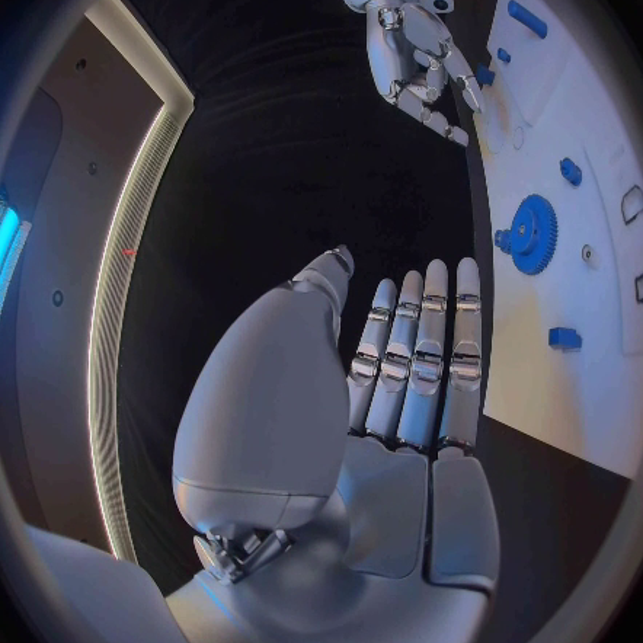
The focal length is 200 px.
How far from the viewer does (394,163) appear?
1.884 feet

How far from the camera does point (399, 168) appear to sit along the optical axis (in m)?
0.57

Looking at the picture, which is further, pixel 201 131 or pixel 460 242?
pixel 201 131

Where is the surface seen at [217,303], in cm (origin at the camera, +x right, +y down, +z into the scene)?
(-37.8, -5.3, 66.4)

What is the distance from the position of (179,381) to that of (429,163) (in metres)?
1.16

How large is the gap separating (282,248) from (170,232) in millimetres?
649

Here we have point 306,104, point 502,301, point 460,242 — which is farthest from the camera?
point 306,104

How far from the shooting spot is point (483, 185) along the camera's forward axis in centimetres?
21.6

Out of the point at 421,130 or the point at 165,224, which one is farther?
the point at 165,224

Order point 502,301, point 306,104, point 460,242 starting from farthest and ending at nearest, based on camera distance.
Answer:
1. point 306,104
2. point 460,242
3. point 502,301

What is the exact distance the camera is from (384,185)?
0.57 meters

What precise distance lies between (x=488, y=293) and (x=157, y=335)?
1.10 metres

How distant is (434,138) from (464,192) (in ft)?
0.70

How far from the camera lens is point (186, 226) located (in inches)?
29.38

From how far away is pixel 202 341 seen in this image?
2.184 ft

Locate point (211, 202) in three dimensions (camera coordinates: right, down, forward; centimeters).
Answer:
(-47.5, -40.9, 72.3)

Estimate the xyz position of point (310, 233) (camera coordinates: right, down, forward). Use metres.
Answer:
(-0.035, -0.225, 0.611)

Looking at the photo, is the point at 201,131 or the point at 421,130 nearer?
the point at 421,130

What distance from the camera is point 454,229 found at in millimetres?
519

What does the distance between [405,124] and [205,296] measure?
0.93 metres

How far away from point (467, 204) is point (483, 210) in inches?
16.52

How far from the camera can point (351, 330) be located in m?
0.57

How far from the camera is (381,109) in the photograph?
23.83 inches
